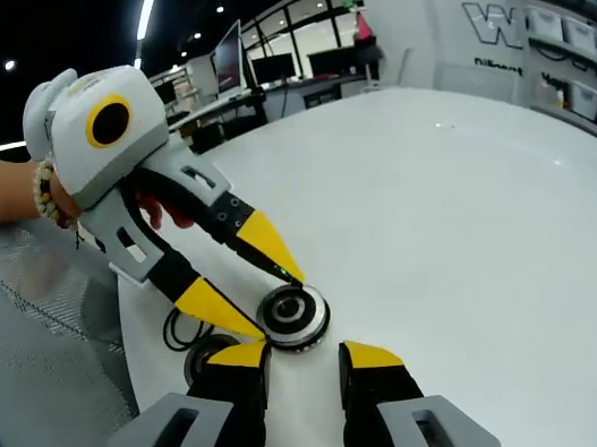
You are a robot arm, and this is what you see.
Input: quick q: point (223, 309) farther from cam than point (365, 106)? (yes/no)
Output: No
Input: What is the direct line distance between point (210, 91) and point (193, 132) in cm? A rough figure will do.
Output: 206
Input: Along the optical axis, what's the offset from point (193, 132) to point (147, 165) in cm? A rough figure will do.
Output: -289
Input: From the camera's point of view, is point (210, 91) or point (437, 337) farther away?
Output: point (210, 91)
